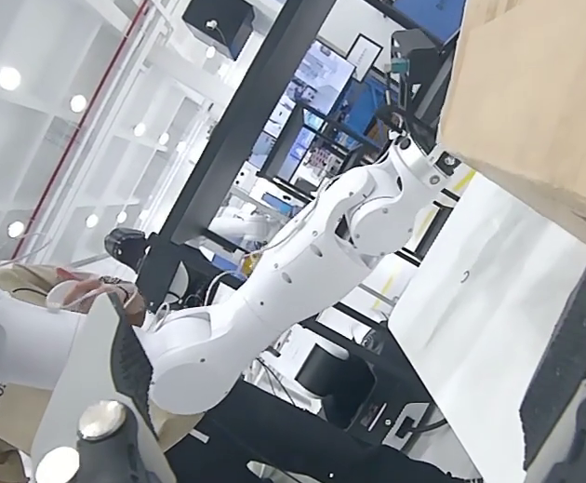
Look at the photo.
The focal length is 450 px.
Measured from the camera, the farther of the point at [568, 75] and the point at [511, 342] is the point at [511, 342].
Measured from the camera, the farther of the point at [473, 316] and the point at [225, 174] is the point at [225, 174].
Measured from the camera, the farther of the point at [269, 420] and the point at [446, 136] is the point at [269, 420].
